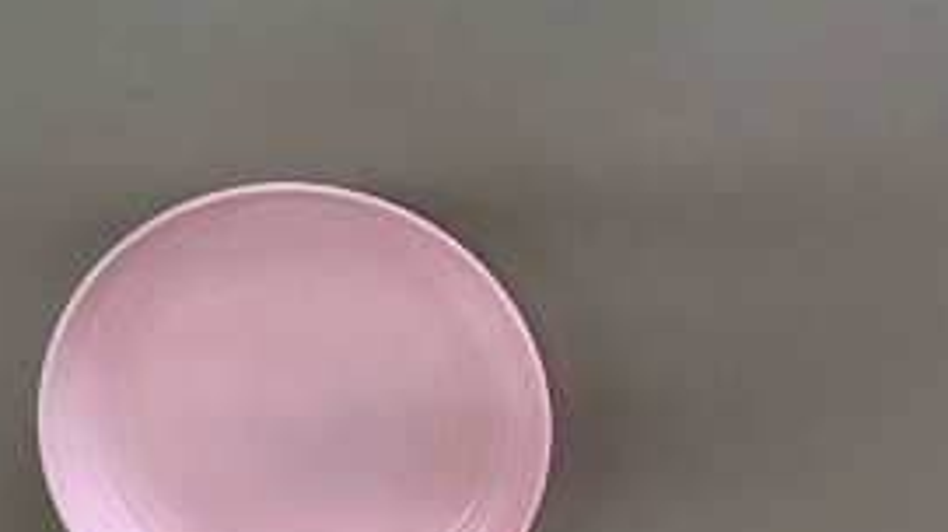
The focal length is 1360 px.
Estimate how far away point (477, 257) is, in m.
0.533
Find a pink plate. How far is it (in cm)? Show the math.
Pixel: (295, 428)
Edges: (40, 425), (550, 425)
Size in the image = 550 - 40 = 510 px
Actual size ≈ 19.8 cm
Distance from the camera = focal length · actual size / size in the image = 1360 · 19.8 / 510 = 52.8 cm
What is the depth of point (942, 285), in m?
0.539
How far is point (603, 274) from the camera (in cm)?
53.6
